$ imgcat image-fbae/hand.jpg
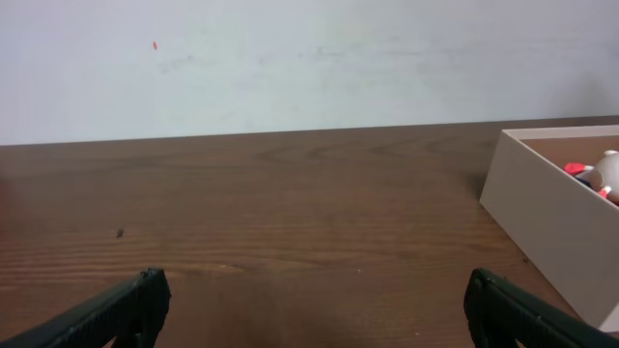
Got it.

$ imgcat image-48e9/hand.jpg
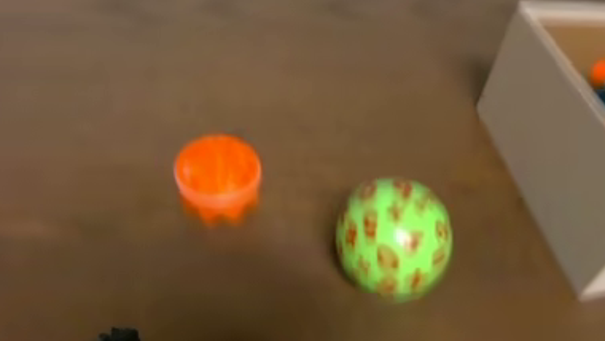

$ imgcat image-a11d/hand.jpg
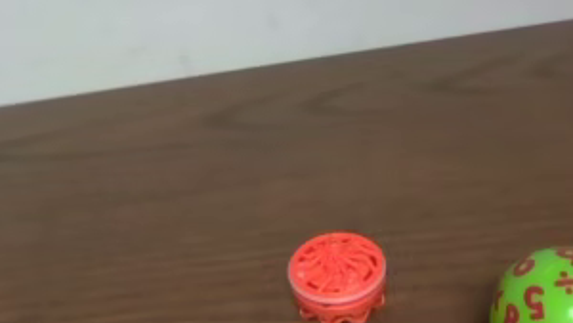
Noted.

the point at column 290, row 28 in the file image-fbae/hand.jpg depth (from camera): 51.5 centimeters
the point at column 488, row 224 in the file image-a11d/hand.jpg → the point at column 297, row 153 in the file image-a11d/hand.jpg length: 15.6 centimeters
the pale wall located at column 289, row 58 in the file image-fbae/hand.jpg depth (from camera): 53.9 centimeters
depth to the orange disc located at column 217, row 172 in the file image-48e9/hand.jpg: 32.9 centimeters
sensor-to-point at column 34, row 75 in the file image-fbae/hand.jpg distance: 51.9 centimeters
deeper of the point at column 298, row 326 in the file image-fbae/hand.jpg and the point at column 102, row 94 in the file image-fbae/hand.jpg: The point at column 102, row 94 in the file image-fbae/hand.jpg
